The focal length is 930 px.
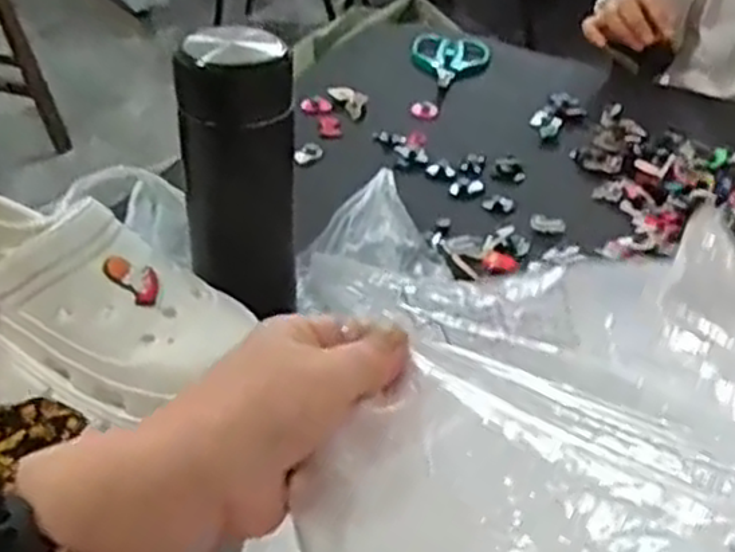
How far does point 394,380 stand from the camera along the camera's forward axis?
39.0cm

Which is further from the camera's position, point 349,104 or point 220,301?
point 349,104

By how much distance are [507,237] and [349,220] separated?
12.3 cm

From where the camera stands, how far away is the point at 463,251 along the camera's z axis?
70.6 centimetres

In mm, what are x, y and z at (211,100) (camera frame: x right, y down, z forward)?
(-83, -94, 514)

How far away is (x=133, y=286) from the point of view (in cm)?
50.5

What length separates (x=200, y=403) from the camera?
0.336 m

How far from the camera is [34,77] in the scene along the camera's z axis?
7.584 ft

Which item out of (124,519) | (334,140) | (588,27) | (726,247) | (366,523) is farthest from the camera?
(588,27)

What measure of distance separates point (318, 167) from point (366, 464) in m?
0.481

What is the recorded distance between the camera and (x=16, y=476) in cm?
32.3

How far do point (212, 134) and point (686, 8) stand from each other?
2.757 ft

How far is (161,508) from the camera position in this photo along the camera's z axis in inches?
12.90

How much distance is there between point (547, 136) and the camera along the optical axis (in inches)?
34.57

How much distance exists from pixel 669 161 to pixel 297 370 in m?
0.531

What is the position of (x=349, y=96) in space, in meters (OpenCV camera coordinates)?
(-0.017, -0.174, 0.910)

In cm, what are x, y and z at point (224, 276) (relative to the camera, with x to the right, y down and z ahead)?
(-8.1, 0.0, 55.2)

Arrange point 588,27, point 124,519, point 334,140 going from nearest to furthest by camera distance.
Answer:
1. point 124,519
2. point 334,140
3. point 588,27

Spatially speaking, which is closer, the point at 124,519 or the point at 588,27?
the point at 124,519

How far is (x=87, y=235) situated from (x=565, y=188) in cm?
43.7

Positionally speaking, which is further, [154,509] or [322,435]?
[322,435]

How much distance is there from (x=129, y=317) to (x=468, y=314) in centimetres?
18.8

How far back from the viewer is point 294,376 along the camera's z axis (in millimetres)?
354
